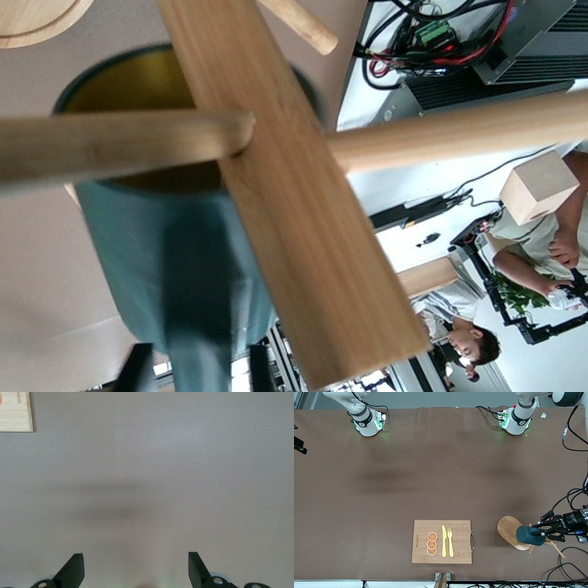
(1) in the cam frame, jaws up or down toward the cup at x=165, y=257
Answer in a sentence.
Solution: To line up on the cup at x=165, y=257, the camera view shows the gripper should go up.
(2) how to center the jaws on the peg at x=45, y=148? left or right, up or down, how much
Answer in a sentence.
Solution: Getting the TCP in line with the peg at x=45, y=148 takes 15 mm left and 80 mm up.
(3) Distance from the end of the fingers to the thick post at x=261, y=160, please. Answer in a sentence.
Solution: The thick post at x=261, y=160 lies roughly 101 mm from the fingertips.
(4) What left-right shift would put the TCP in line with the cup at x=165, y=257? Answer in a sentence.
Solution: The left-right offset of the cup at x=165, y=257 with respect to the end effector is 5 mm left.
